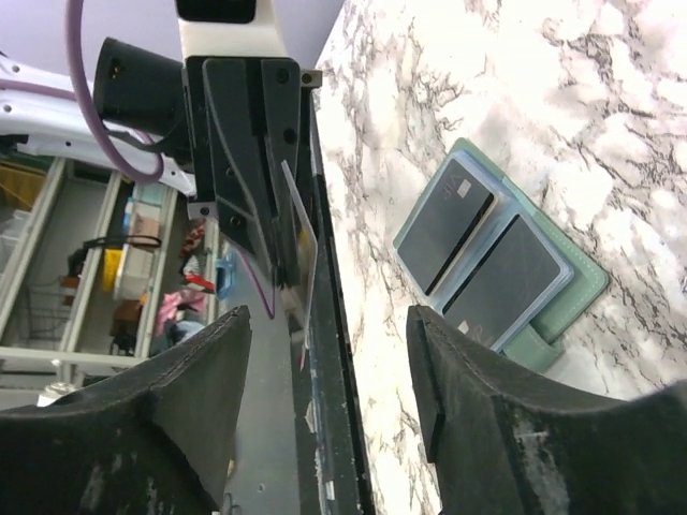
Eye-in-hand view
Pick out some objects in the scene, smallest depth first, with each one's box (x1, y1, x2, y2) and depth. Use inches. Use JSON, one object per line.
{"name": "black rectangular panel", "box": [443, 217, 561, 348], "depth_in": 9.2}
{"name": "black rectangular panel", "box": [398, 160, 495, 294], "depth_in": 11.3}
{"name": "metal shelving rack", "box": [0, 159, 177, 383], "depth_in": 74.6}
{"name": "white plastic bin", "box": [0, 234, 18, 273], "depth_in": 83.7}
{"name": "white plastic bin", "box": [2, 209, 30, 238], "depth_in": 86.7}
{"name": "yellow container", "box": [102, 249, 122, 292], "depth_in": 89.1}
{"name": "pink cloth", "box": [155, 290, 206, 336], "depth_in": 90.3}

